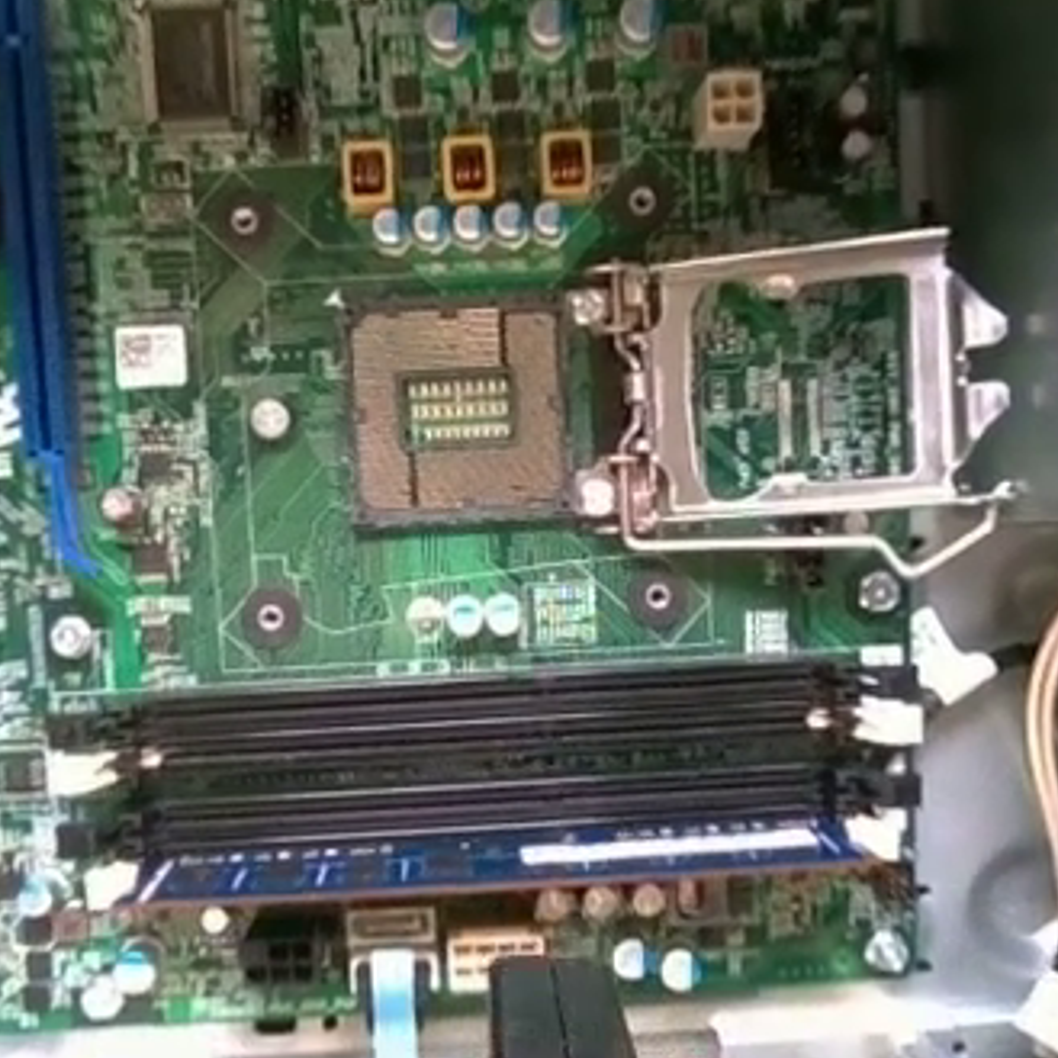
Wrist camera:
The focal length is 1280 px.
Reading the photo right to left like a line of Arabic text, do you come to the green motherboard at pixel (262, 554) before or after the photo's centre?
1) before
2) after
Answer: 2
If this photo were mirrored side-to-side, on which side of centre would the green motherboard at pixel (262, 554) be: right or left?
1) left
2) right
Answer: 2
